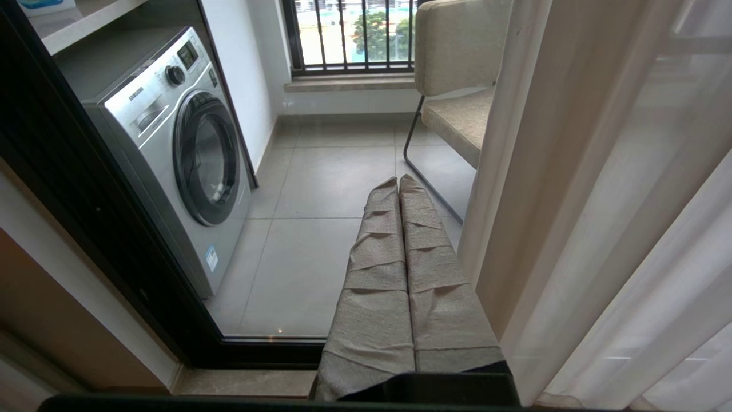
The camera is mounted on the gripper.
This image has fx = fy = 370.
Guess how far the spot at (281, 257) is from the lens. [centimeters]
I'd estimate 151.4 cm.
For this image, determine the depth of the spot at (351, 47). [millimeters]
Close to 2004 mm.
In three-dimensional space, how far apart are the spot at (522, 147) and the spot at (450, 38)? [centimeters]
Around 134.3 cm, point to point.
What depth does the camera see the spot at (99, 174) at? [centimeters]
Looks like 71.6 cm.
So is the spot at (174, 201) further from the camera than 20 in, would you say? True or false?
True.
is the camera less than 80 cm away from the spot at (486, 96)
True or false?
False.
